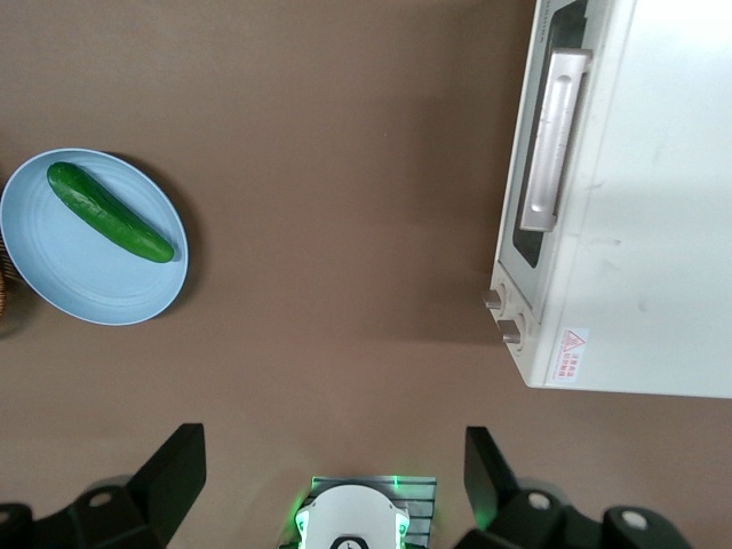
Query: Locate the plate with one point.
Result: (92, 240)
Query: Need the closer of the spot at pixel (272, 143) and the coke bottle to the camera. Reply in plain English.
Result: I can't see the coke bottle here.
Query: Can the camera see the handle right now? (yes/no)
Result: yes
